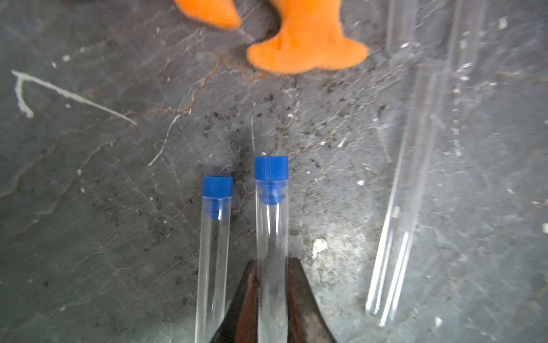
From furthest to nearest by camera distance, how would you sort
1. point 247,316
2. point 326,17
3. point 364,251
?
point 364,251, point 326,17, point 247,316

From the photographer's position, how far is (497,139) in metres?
0.129

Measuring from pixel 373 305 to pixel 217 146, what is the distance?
0.133 m

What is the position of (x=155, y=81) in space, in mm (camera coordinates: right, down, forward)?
(-69, -45, 112)

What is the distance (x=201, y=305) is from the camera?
0.111 metres

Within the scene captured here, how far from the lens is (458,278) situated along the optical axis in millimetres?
124

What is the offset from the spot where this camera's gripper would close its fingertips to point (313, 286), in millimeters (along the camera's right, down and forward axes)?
(24, 20, 21)

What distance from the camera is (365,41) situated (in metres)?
0.123

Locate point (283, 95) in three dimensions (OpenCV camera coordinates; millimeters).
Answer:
(6, -39, 118)

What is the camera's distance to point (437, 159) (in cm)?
12.5

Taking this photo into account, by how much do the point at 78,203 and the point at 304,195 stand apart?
129 millimetres

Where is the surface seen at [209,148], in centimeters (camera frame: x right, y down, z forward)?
(-3.8, -0.9, 11.4)

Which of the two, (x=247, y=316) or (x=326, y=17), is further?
(x=326, y=17)

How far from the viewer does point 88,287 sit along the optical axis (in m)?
0.107

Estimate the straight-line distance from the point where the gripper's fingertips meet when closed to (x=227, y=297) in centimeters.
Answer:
3.9

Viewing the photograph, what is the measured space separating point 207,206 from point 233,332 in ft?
0.197

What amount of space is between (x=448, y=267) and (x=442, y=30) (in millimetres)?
146

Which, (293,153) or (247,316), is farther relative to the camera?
(293,153)

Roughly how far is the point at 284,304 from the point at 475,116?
0.534ft

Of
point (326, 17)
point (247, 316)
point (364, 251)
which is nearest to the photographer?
point (247, 316)

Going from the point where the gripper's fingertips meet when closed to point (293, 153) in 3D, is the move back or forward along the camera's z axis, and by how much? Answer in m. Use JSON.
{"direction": "forward", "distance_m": 0.023}

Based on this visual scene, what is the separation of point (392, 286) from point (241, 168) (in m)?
0.117

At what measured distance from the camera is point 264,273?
8.6 centimetres

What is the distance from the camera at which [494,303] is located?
126 millimetres

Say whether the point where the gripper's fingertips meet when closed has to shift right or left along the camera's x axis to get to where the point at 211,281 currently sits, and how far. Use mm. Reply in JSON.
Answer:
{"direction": "left", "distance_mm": 36}

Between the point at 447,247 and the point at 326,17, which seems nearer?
the point at 326,17

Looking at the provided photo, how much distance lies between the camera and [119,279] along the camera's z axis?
0.108m
